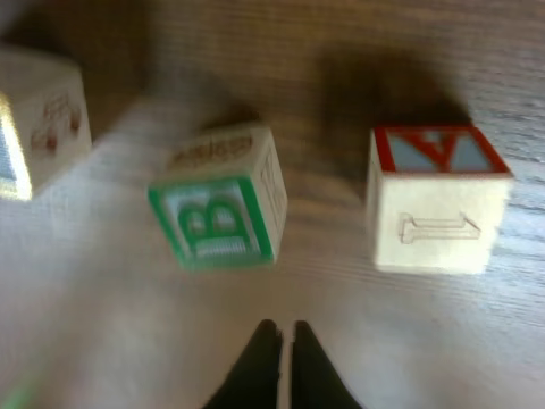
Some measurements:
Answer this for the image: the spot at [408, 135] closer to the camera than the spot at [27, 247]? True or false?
true
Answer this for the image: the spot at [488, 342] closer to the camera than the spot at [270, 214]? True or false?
false
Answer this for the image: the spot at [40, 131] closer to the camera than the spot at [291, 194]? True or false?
true
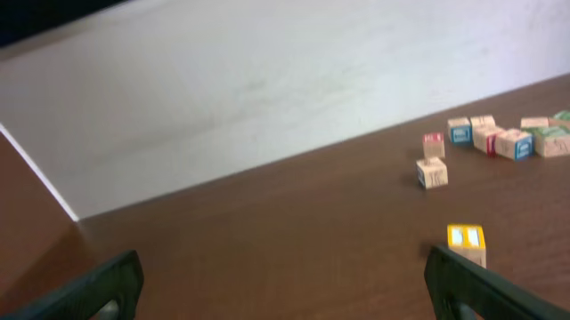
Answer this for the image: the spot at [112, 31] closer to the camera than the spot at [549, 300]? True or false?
false
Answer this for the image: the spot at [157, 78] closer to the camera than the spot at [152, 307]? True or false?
false
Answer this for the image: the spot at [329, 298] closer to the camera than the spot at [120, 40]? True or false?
true
